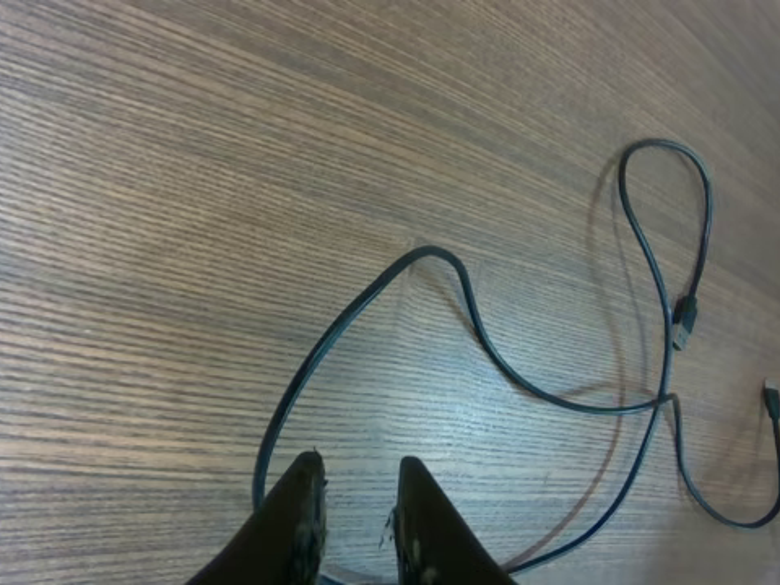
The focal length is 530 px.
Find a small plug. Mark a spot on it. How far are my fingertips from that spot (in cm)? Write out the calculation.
Where the fingertips would meet: at (361, 481), depth ≈ 9.5 cm
Small plug: at (684, 316), depth ≈ 31.3 cm
Ahead = object depth - fingertip depth = 31.3 - 9.5 = 21.8 cm
Right of the fingertips ≈ 19.1 cm
Down from the fingertips ≈ -2.1 cm
Straight-line distance = √(ahead² + right² + down²) = √(21.8² + 19.1² + (-2.1)²) = 29.1 cm
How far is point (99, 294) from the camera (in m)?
0.15
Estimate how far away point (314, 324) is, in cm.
18.8
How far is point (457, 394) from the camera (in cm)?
22.3
